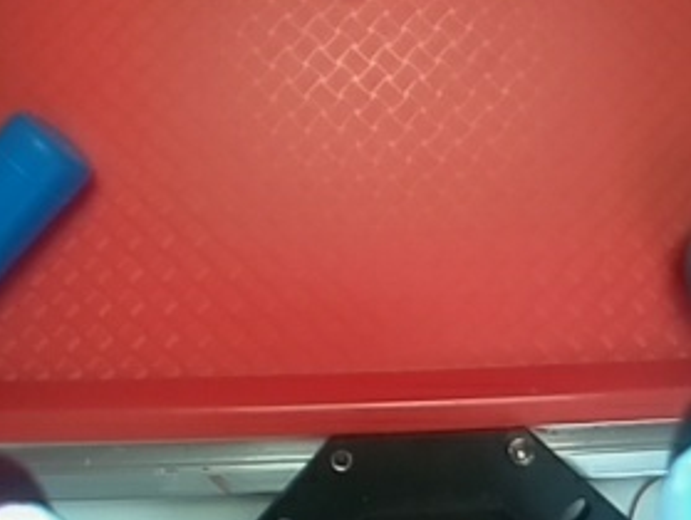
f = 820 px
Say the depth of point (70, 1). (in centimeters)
That's 28.4 cm.
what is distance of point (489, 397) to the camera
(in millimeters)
Looks like 267 mm.
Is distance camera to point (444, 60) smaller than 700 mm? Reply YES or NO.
YES.
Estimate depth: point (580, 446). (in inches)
Estimated at 11.0 in.
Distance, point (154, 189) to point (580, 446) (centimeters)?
My estimate is 17.1 cm.
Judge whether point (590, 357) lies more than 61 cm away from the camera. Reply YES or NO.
NO.
